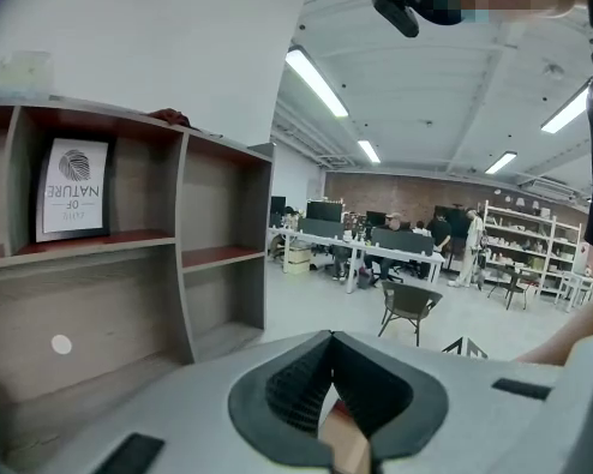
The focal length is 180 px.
estimated depth of the surface at <287, 315> (feet): 6.5
more remote of the surface at <280, 321> and the surface at <433, 203>: surface at <433, 203>
farther from viewpoint the surface at <252, 247> vs the surface at <469, 309>: surface at <469, 309>
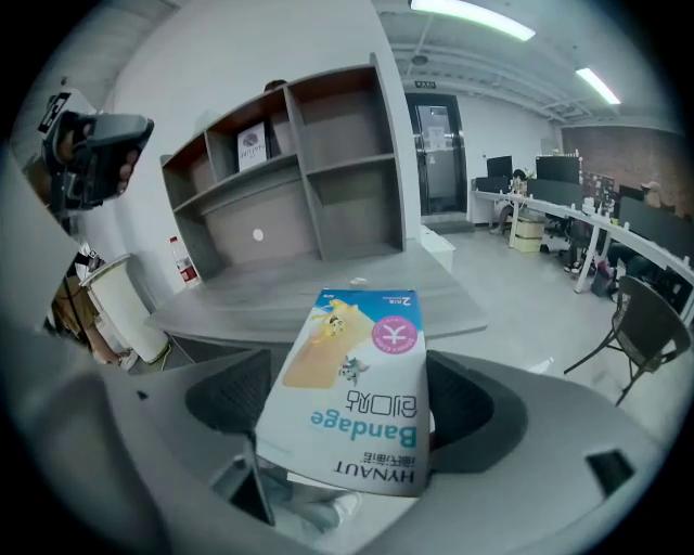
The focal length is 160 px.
estimated depth of the surface at <470, 222> (feet): 8.9
more remote of the surface at <359, 267> and the surface at <287, 188>: surface at <287, 188>
farther from viewpoint the surface at <307, 145> vs the surface at <264, 197>: surface at <264, 197>
